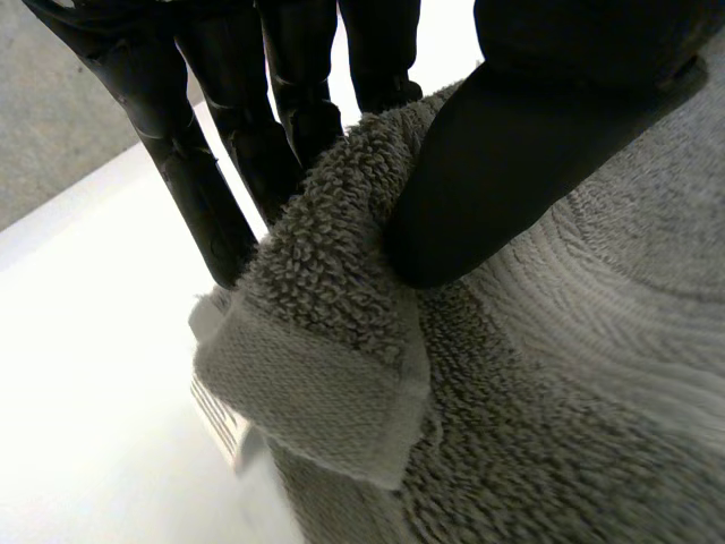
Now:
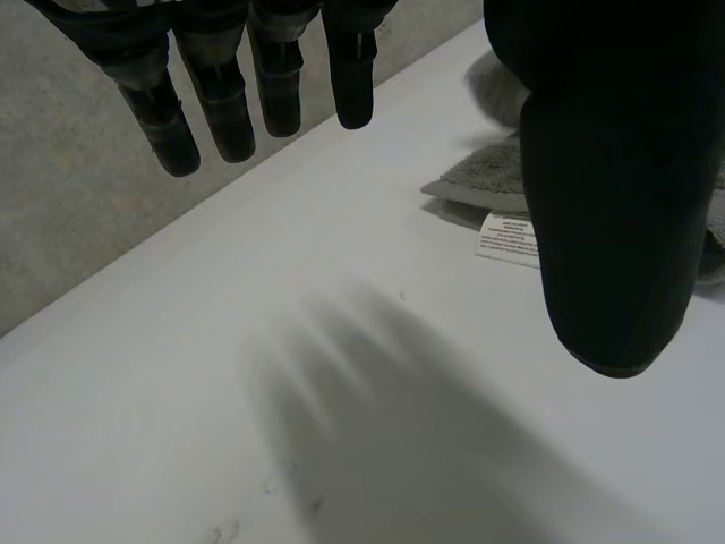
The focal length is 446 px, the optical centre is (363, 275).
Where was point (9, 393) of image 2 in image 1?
out of view
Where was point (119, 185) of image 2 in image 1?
[39, 112]
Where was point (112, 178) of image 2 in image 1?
[29, 103]
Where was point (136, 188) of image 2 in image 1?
[62, 118]
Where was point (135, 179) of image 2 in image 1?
[60, 106]
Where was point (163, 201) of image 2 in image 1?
[97, 134]
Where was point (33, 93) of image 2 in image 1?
out of view
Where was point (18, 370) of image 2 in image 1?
out of view
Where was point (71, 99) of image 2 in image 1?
out of view
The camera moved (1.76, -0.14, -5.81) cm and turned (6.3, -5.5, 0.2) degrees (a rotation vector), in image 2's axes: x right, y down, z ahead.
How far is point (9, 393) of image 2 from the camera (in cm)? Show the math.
In image 1: out of view, so can't triangulate
Depth ≈ 45.9 cm
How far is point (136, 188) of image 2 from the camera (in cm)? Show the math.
In image 1: (62, 118)
Lens distortion: small
Corrected for the turn = (62, 118) rotated by (-6.3, 5.5, -0.2) degrees = (128, 179)
Parallax in y = 179 − 188 = -9 px, too small to triangulate
Depth ≈ 64.3 cm
